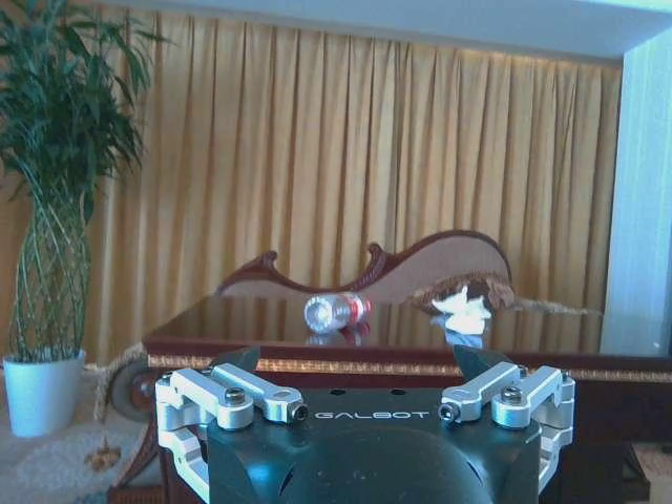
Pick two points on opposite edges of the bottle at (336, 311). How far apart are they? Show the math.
Physical size ≈ 6.1 cm
Edge pixels: (335, 293), (338, 328)
Apparent size = √((338 − 335)² + (328 − 293)²) = 35 px
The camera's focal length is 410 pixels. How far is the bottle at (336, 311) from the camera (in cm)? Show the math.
Distance from the camera = focal length × physical size / apparent size = 410 × 6.1 / 35 = 71.5 cm
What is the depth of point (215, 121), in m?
2.695
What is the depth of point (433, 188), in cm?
292.9
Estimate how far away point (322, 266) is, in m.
2.823
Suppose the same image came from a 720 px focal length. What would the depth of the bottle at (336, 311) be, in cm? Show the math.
Distance from the camera = focal length × physical size / apparent size = 720 × 6.1 / 35 = 125.5 cm
